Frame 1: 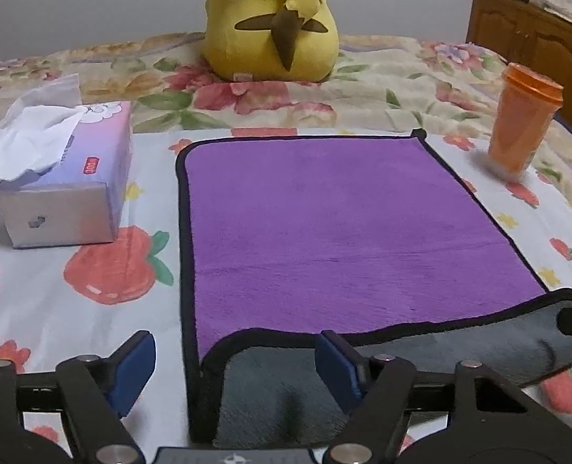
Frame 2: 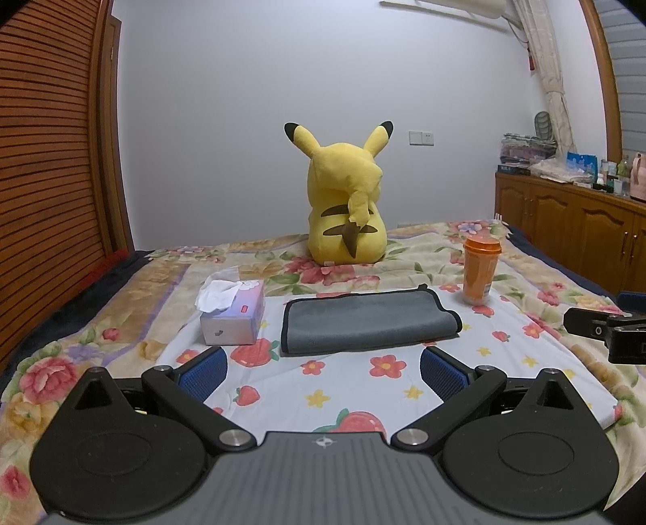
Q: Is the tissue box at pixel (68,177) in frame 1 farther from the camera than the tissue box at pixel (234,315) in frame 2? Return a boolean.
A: False
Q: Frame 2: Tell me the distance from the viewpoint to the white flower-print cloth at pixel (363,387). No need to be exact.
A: About 39 centimeters.
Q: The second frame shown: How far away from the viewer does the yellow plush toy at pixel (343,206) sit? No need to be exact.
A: About 85 centimeters.
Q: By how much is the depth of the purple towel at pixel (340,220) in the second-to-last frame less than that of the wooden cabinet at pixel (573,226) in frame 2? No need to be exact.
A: 85 centimeters.
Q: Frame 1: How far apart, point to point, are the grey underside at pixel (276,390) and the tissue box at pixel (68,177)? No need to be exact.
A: About 20 centimeters.
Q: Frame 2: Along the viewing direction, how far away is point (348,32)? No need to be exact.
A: About 144 centimeters.
